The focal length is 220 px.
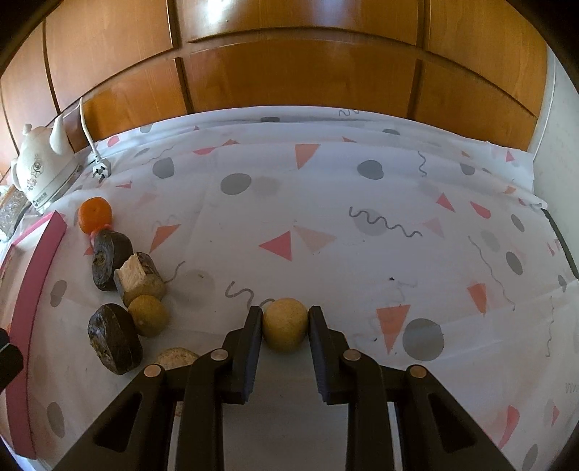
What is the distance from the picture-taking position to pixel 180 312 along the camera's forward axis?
0.13 metres

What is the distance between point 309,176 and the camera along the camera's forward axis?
0.21 metres

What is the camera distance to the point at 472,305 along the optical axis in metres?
0.12

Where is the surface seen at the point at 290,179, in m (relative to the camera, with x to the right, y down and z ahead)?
(0.006, -0.069, 0.206)

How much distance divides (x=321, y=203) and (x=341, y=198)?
0.79 inches

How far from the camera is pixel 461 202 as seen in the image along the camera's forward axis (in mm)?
190

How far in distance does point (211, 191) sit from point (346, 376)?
0.629 ft

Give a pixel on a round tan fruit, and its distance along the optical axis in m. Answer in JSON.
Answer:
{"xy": [285, 329], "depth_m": 0.107}

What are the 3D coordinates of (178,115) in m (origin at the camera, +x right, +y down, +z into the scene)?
(-0.189, -0.246, 0.312)

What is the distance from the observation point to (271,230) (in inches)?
6.77

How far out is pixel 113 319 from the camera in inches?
3.56

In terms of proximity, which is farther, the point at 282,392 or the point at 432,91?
the point at 432,91

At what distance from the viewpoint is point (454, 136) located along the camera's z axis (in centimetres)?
27.3

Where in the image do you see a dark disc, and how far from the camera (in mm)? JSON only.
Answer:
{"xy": [114, 338], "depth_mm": 86}

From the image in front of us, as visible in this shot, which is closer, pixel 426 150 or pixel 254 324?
pixel 254 324

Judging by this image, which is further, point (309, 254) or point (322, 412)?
point (309, 254)

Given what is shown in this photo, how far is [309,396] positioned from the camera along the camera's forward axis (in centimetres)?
9.9

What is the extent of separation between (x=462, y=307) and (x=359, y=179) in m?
0.15

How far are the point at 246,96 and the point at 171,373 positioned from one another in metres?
0.37
